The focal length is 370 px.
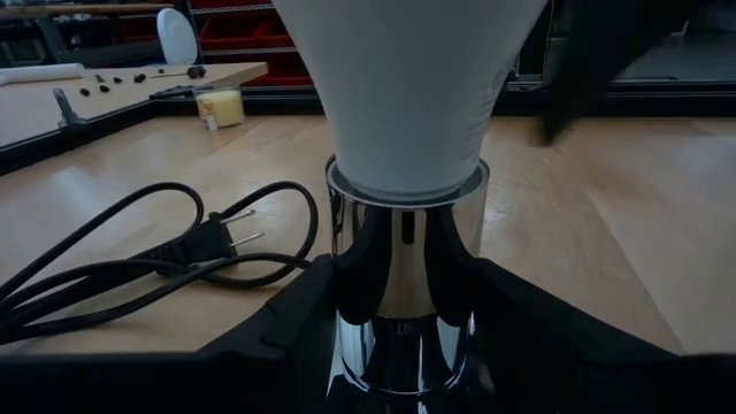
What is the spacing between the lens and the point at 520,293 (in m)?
0.081

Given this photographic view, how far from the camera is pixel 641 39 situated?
0.370 feet

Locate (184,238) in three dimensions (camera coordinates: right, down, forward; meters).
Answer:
(-0.093, 0.014, 0.185)

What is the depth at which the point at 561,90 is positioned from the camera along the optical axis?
0.362ft

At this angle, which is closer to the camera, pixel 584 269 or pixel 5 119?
pixel 584 269

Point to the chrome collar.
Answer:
(401, 248)

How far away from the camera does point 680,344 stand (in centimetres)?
13.5

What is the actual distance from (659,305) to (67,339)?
24.7cm

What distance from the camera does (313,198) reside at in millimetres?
244

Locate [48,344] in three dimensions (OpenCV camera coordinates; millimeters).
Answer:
(-133, 55, 152)

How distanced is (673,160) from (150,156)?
445 mm

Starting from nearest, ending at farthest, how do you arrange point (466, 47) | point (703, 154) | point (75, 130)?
point (466, 47) < point (703, 154) < point (75, 130)

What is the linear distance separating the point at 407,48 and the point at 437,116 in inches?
0.56

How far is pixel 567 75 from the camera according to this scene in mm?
110

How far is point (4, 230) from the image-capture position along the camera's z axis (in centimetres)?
24.3

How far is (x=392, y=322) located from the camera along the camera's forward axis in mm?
95

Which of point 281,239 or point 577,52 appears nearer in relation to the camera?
point 577,52

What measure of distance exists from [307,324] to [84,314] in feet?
0.473

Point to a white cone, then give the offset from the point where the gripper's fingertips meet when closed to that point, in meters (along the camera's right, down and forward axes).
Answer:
[409,79], offset (-0.004, -0.041, -0.046)
